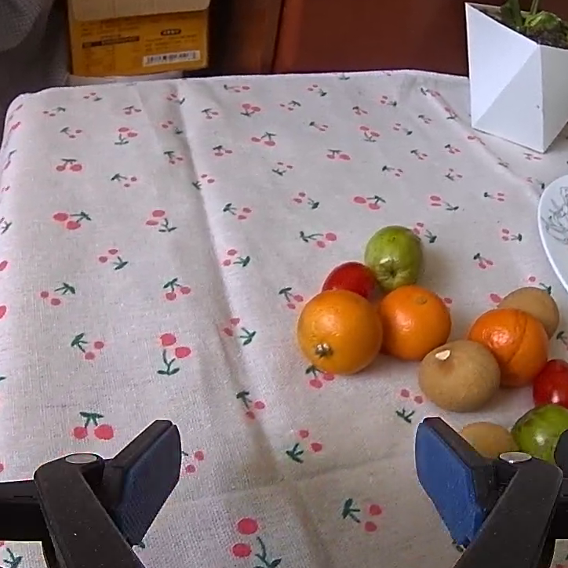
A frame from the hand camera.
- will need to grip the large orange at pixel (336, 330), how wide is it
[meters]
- The large orange at pixel (336, 330) measures 0.030 meters across.
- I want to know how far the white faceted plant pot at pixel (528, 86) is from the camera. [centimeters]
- Along the camera's viewing axis, the white faceted plant pot at pixel (528, 86) is 35.3 centimeters out.
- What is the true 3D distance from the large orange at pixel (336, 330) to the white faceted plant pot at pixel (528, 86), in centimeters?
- The large orange at pixel (336, 330) and the white faceted plant pot at pixel (528, 86) are 25.3 centimeters apart.
